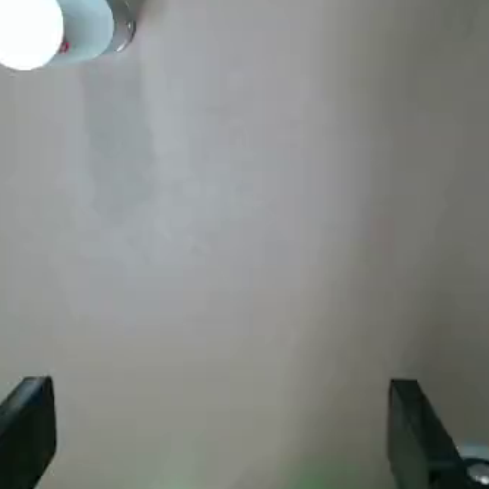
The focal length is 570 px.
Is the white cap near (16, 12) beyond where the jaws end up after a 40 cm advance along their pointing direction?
Nope.

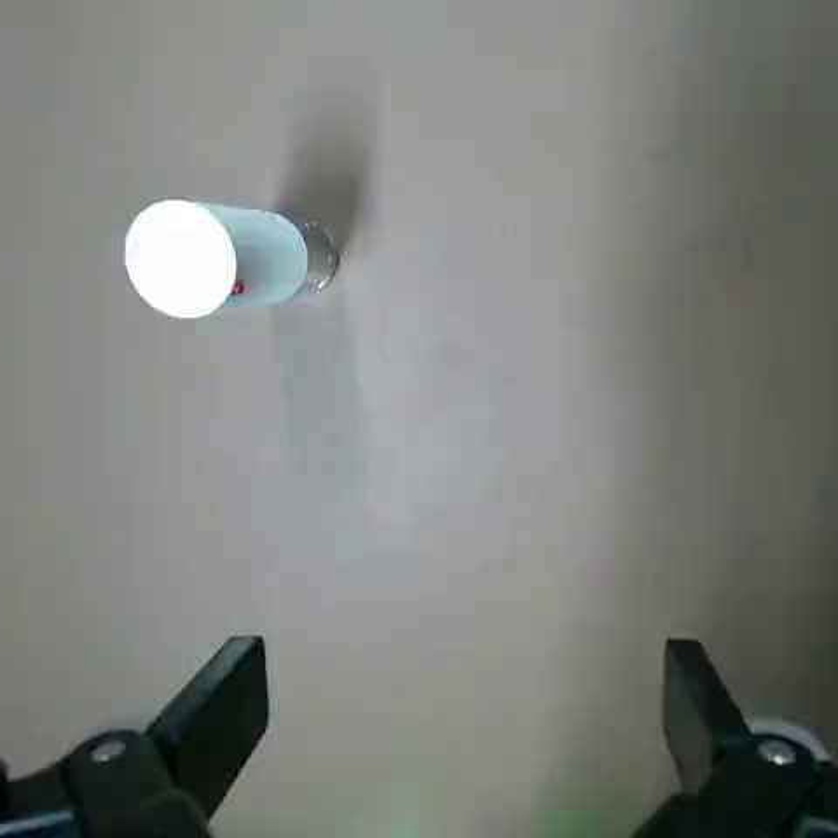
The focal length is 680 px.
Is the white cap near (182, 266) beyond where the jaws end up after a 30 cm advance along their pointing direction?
Nope.

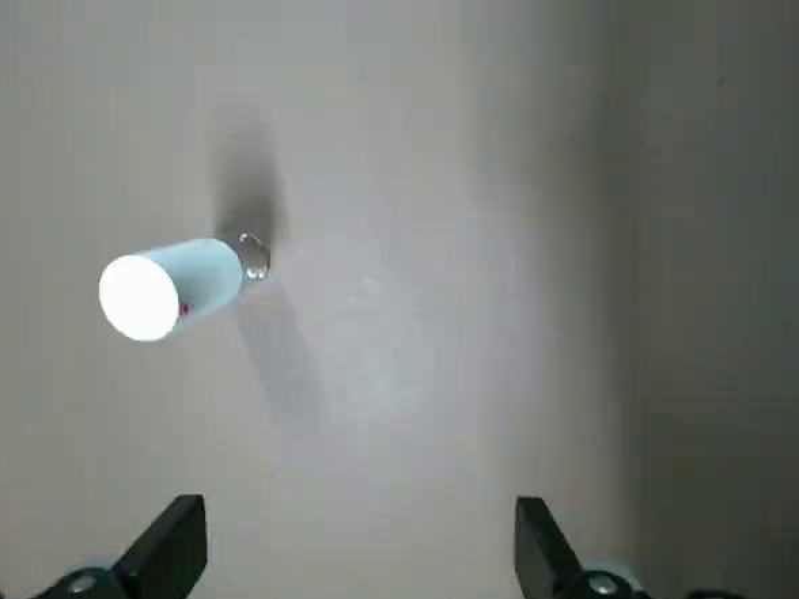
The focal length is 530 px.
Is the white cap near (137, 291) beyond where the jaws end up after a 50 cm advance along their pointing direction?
Nope.

